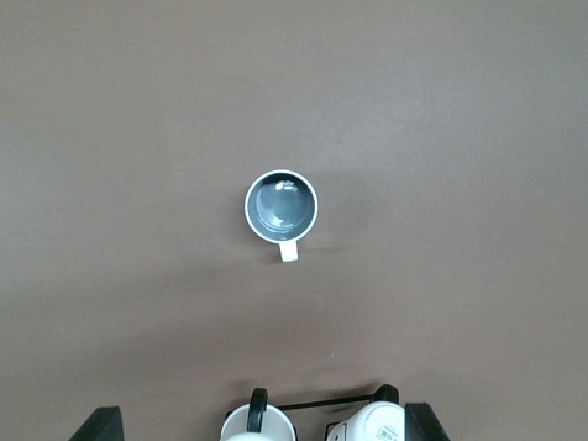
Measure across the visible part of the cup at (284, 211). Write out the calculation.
Physical size ≈ 8.7 cm
Edge pixels: (259, 236), (311, 186)
Size in the image = √((311 − 259)² + (236 − 186)²) = 72 px
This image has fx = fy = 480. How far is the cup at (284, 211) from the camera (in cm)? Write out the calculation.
Distance from the camera = focal length × physical size / size in the image = 480 × 8.7 / 72 = 58.0 cm
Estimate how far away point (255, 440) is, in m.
0.527
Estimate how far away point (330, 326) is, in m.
0.650
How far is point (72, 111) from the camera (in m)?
0.620
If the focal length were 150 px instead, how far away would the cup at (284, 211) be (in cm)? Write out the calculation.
Distance from the camera = focal length × physical size / size in the image = 150 × 8.7 / 72 = 18.1 cm
